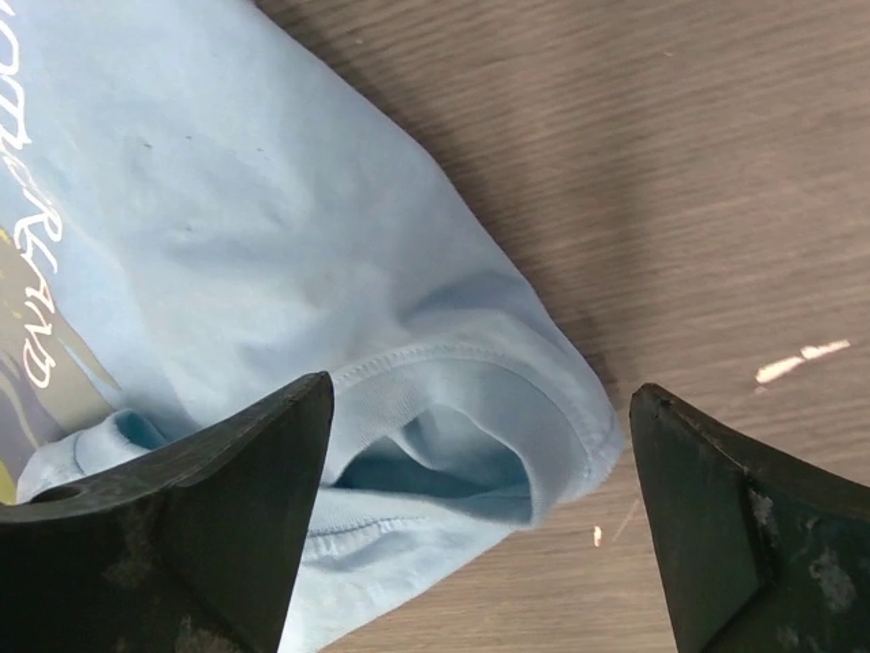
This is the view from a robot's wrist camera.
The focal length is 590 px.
**Distance between end-effector fingertips and the T-shirt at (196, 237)? A rough figure will do. Reply in plain English.**
From the end effector fingertips to the T-shirt it is 9 centimetres.

